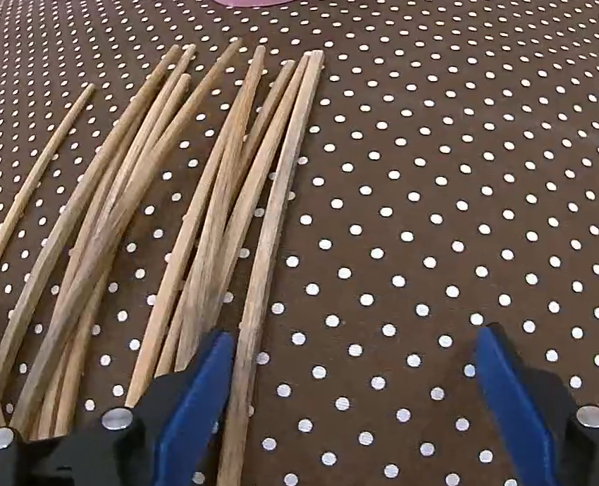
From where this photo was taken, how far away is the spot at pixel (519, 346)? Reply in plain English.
The estimated depth of the spot at pixel (519, 346) from the camera is 0.109 meters.

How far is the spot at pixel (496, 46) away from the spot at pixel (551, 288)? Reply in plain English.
The 3D distance between the spot at pixel (496, 46) and the spot at pixel (551, 288) comes to 0.123 meters.

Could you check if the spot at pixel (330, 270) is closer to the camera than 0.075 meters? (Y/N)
N

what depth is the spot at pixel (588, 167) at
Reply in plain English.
The image puts the spot at pixel (588, 167) at a depth of 0.135 meters.

